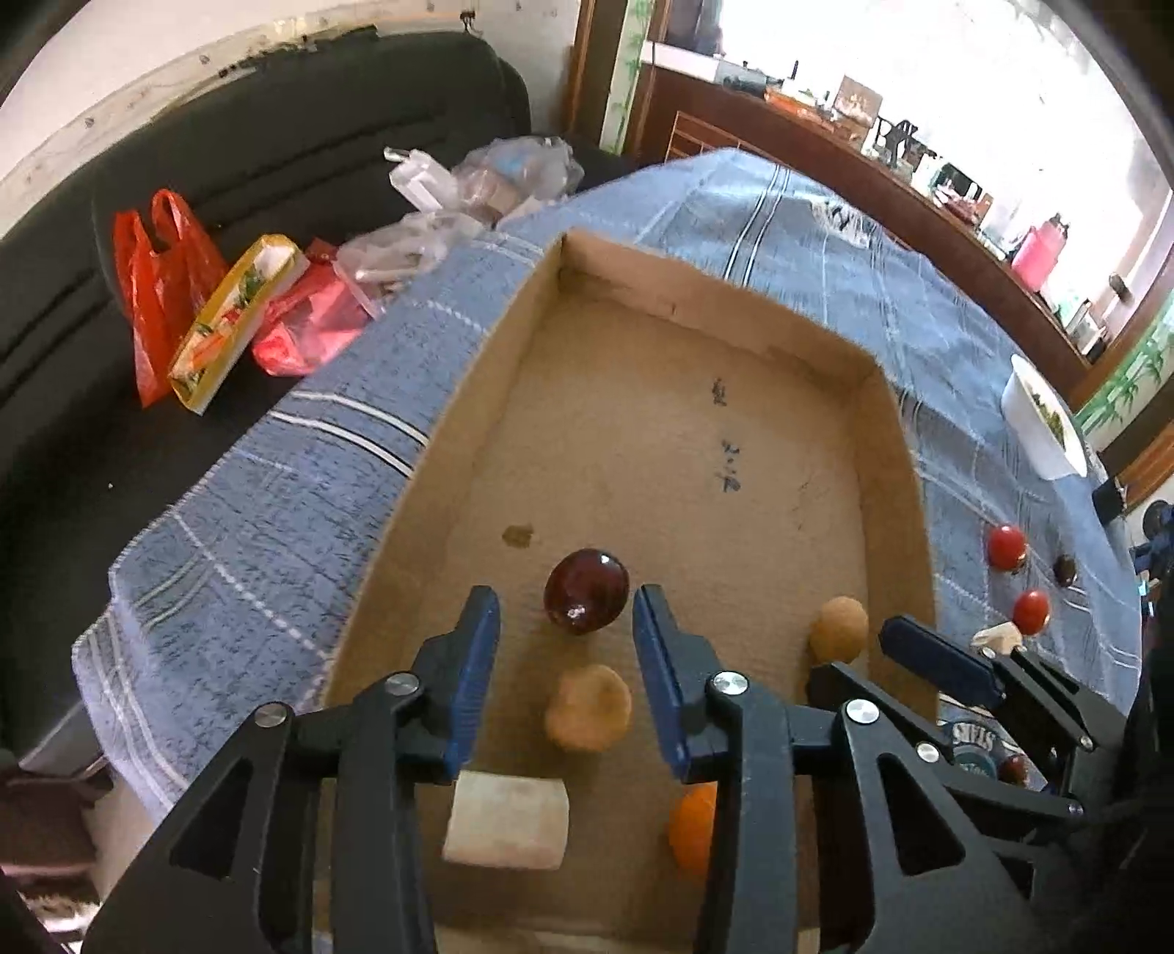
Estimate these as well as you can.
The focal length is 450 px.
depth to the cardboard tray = 20 centimetres.
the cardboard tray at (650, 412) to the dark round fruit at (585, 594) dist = 10 centimetres.
